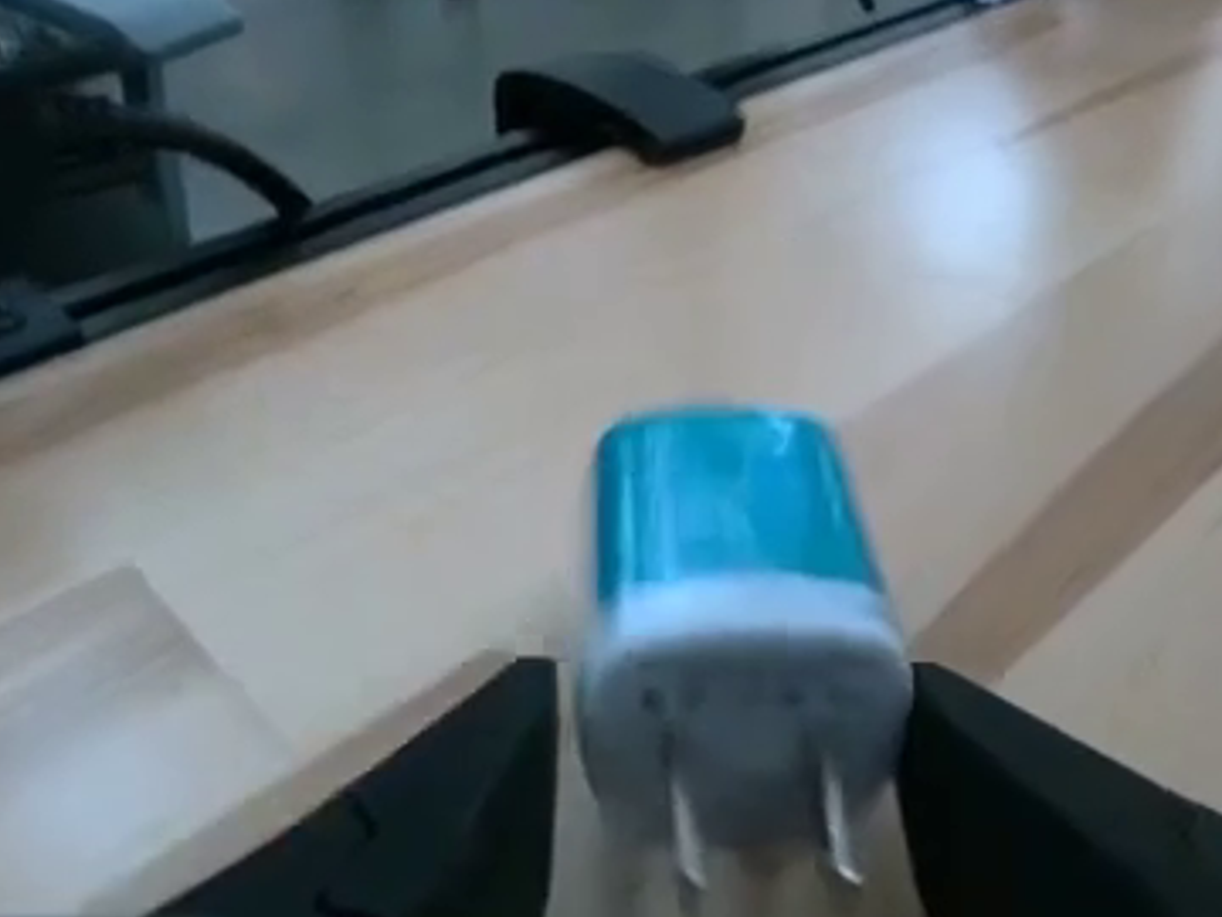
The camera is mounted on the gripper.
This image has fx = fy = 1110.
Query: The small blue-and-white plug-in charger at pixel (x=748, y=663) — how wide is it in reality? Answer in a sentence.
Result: To fit around the small blue-and-white plug-in charger at pixel (x=748, y=663), the fingers should spread 2.8 cm.
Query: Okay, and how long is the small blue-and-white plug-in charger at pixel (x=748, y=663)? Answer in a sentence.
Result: The actual length of the small blue-and-white plug-in charger at pixel (x=748, y=663) is close to 4.4 cm.
